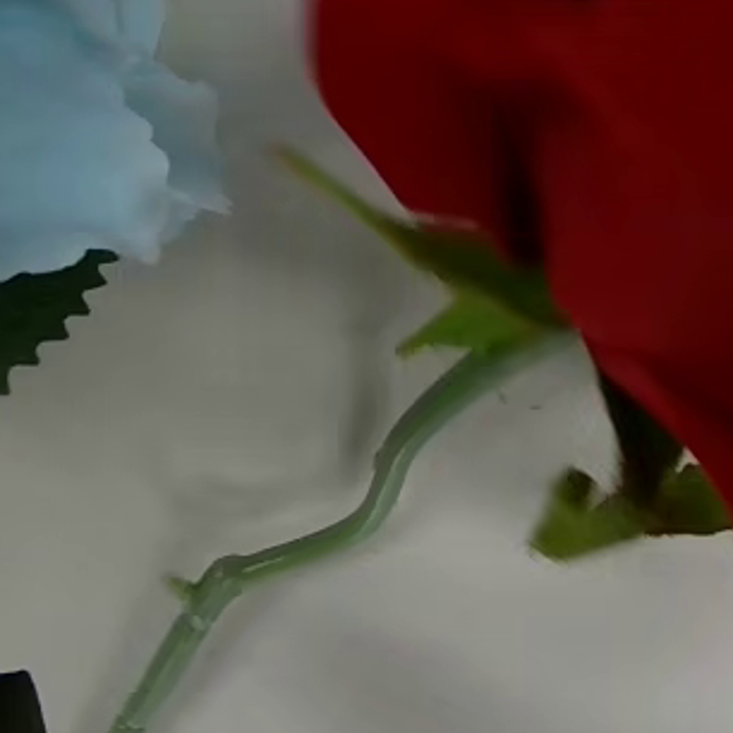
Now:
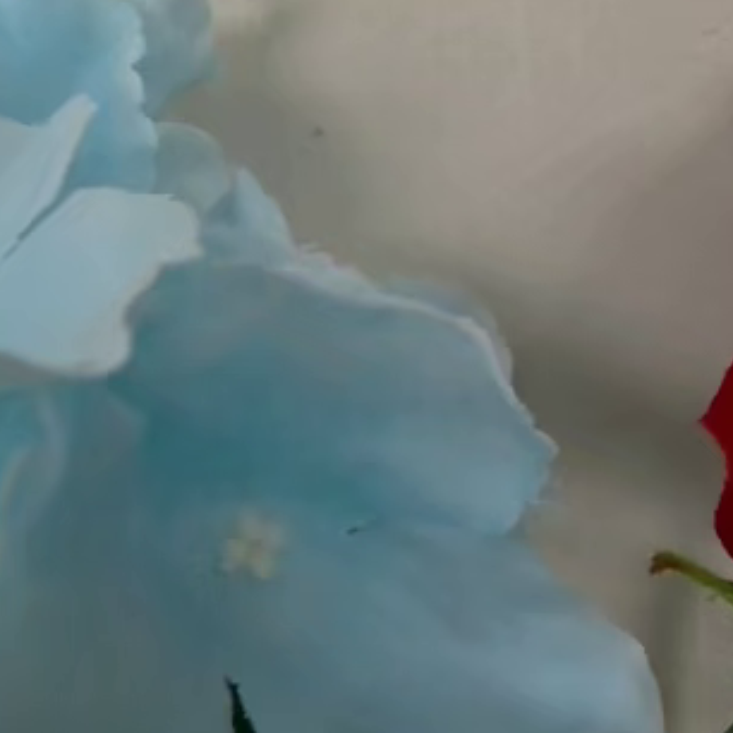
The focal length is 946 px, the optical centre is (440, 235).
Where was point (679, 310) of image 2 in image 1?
out of view
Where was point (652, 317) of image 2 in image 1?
out of view
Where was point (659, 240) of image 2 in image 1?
out of view
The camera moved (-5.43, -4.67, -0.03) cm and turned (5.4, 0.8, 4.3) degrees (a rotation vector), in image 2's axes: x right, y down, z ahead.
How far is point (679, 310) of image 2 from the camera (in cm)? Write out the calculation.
Match in image 1: out of view, so can't triangulate
Estimated depth ~ 11.8 cm
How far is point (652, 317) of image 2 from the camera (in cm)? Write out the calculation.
Match in image 1: out of view, so can't triangulate
Estimated depth ~ 11.9 cm
